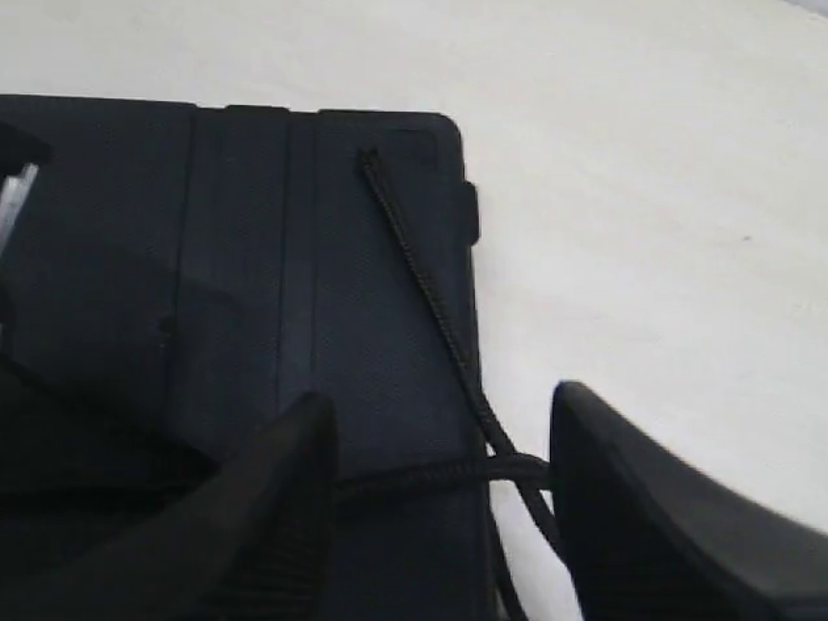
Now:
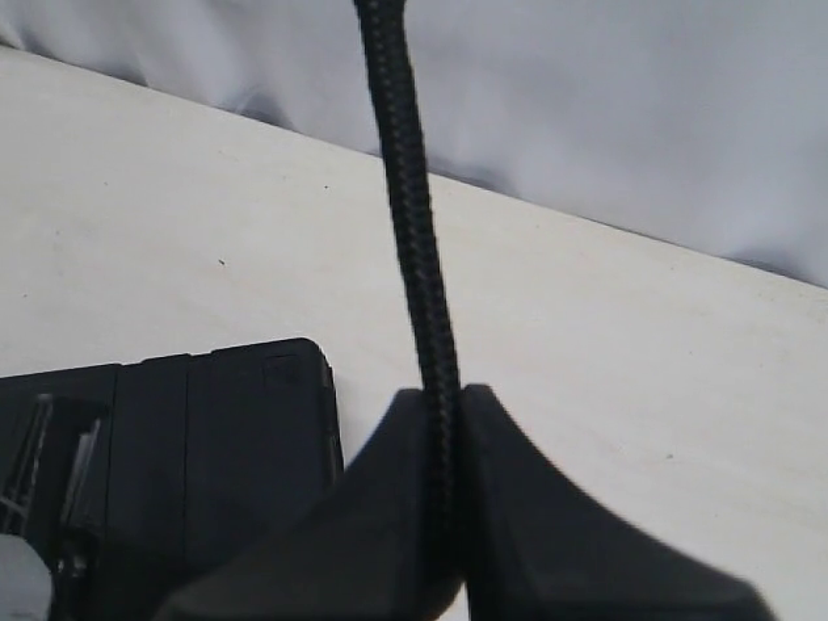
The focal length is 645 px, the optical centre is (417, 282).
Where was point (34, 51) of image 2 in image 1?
out of view
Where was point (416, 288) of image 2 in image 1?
moved
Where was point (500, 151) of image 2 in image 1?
out of view
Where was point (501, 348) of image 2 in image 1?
[549, 98]
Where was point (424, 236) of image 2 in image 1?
moved
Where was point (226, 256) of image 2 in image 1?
out of view
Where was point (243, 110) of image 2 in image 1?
out of view
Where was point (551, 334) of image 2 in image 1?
[614, 85]
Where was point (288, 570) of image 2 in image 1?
on the gripper
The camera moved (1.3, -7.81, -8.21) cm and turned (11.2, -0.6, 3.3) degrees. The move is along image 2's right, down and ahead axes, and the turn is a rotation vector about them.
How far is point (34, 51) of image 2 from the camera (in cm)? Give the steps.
Match in image 1: out of view, so can't triangulate
Depth by eye ≈ 57.4 cm
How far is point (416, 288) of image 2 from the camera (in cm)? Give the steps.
Match in image 1: it moved, so can't triangulate
Depth by eye ≈ 10.5 cm
